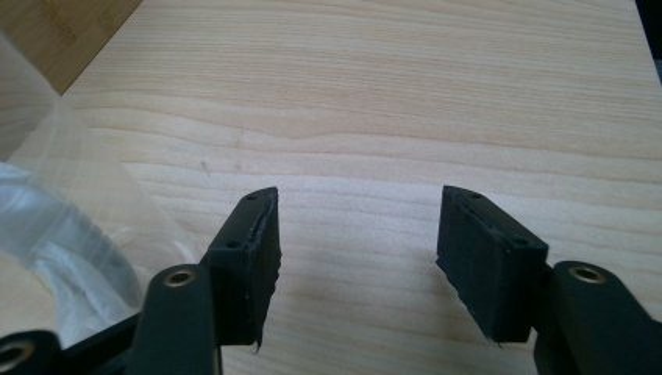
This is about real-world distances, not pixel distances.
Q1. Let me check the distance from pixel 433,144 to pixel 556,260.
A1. About 6.0 centimeters, straight-line.

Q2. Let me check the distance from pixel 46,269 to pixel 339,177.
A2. About 9.4 centimeters, straight-line.

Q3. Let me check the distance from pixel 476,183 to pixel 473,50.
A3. About 7.6 centimeters, straight-line.

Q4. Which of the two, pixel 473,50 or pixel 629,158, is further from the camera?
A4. Pixel 473,50 is the more distant one.

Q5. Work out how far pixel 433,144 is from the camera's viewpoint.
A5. I'd say 13.9 centimeters.

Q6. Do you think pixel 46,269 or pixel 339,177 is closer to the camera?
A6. That's pixel 46,269.

